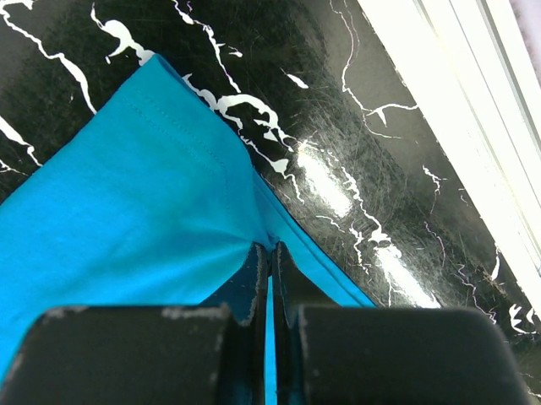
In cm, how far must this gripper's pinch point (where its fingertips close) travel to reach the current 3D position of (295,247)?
3.5

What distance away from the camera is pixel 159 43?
0.433 feet

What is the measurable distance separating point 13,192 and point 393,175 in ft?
0.606

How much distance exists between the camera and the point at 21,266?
173mm

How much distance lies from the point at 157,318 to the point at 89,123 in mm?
138

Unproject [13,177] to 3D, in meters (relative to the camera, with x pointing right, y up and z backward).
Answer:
(-0.124, 0.014, -0.155)

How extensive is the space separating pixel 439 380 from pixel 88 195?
167 mm

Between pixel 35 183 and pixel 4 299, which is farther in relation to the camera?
pixel 4 299

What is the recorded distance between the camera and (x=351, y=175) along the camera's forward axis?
0.166m

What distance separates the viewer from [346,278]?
0.645 feet

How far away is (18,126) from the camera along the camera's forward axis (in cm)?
14.4

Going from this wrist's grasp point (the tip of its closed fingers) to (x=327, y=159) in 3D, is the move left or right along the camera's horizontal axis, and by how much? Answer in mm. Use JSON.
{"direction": "right", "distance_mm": 28}

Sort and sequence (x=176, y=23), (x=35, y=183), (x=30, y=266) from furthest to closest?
(x=30, y=266) > (x=35, y=183) > (x=176, y=23)

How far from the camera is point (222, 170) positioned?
15.4 cm

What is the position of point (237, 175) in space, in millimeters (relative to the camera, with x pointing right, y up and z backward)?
(-17, 14, -155)

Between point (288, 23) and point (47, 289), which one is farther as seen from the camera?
point (47, 289)

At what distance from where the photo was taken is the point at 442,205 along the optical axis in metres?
0.179

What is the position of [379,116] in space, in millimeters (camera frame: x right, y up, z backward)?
(49, 41, -152)

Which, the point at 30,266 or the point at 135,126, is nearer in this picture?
the point at 135,126

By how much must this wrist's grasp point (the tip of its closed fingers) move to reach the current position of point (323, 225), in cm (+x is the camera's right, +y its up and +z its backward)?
(2.8, 0.9, -3.0)

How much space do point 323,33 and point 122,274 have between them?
0.504ft

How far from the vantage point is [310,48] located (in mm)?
137

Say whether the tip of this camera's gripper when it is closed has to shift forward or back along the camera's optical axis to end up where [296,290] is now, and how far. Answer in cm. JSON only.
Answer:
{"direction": "back", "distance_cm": 6.0}

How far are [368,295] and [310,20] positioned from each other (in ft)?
0.516

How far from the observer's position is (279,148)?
0.514 ft

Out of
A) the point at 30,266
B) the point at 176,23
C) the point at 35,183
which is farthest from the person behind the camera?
the point at 30,266

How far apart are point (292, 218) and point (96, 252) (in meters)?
0.103
